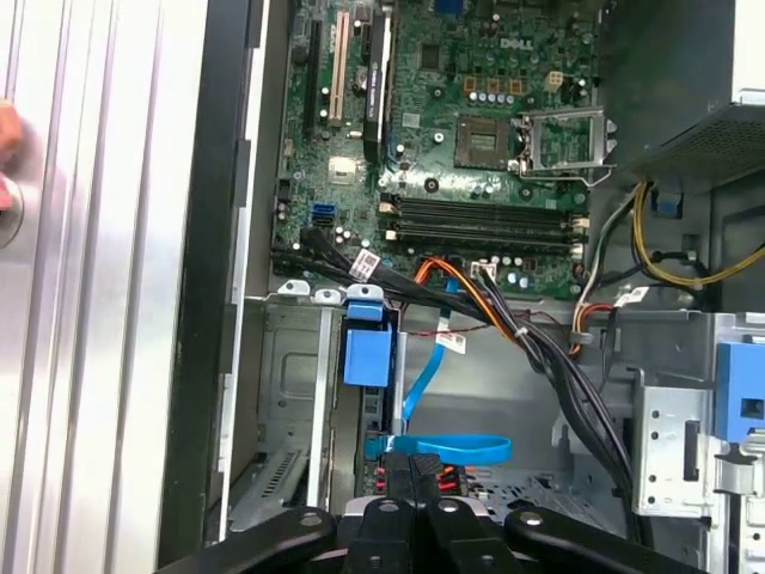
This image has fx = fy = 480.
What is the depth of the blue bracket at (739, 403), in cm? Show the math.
Physical size ≈ 4.5 cm
Endpoints: (739, 343), (739, 441)
Size in pixels = 441 - 343 = 98 px
Depth = focal length · physical size / size in pixels = 480 · 4.5 / 98 = 22.0 cm
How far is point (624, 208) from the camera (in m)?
0.365
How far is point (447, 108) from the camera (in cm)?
37.6
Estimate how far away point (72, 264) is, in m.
0.384
